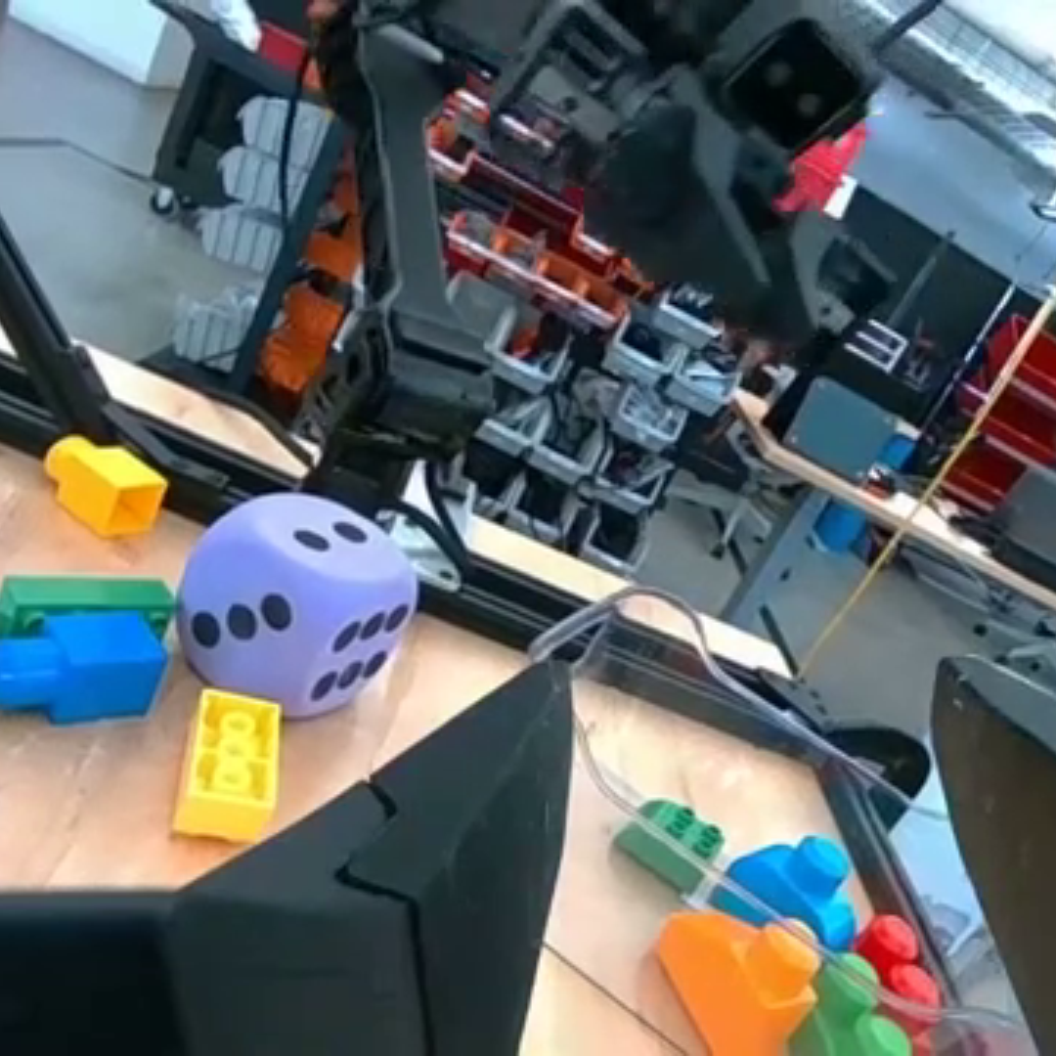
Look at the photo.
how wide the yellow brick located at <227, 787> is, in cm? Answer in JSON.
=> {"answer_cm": 3.5}
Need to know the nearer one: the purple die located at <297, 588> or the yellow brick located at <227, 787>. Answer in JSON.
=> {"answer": "yellow brick"}
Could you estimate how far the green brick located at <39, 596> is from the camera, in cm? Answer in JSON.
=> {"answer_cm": 38.0}
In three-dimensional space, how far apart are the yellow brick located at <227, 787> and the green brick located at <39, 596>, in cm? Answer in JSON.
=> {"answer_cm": 11.5}
